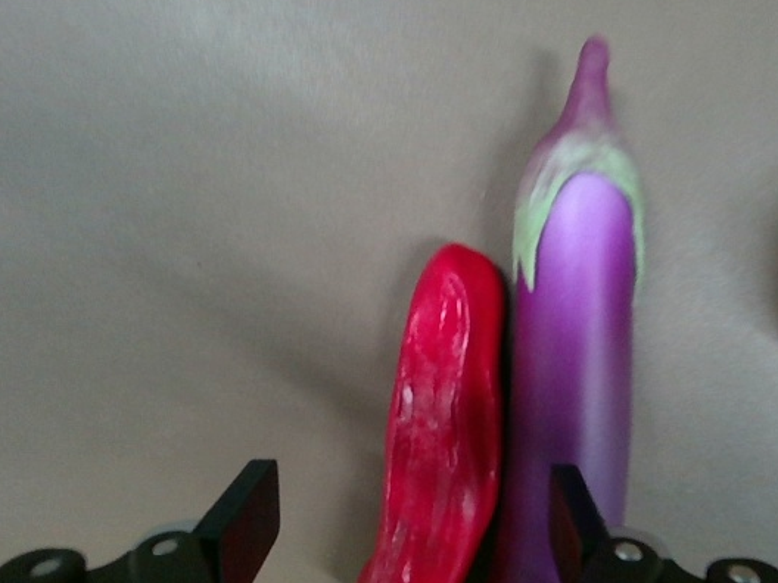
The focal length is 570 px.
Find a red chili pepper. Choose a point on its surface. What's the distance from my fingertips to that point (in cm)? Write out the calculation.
Where the fingertips would meet: pixel (413, 506), depth ≈ 16.4 cm
Red chili pepper: pixel (442, 430), depth ≈ 16.5 cm
Forward = object depth − fingertip depth = 16.5 − 16.4 = 0.1 cm
Right of the fingertips ≈ 0.8 cm
Down from the fingertips ≈ -2.2 cm
Straight-line distance = √(forward² + right² + down²) = √(0.1² + 0.8² + (-2.2)²) = 2.3 cm
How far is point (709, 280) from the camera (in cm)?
19.2
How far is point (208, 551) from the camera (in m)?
0.117
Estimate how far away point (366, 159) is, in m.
0.193
